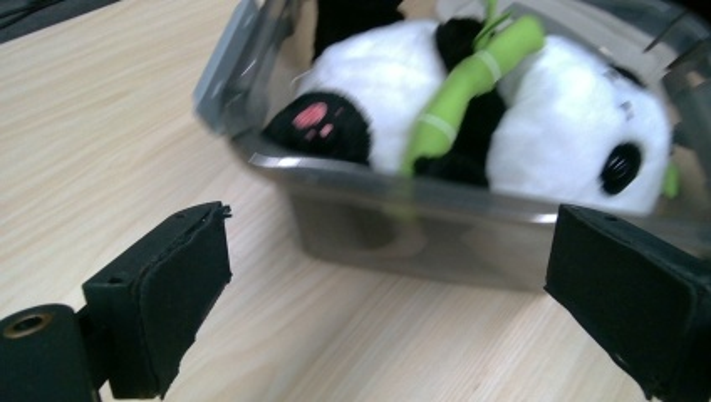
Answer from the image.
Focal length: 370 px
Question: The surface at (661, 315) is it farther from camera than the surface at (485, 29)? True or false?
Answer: False

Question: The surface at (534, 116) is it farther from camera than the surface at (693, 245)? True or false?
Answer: True

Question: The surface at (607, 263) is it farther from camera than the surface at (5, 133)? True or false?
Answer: False

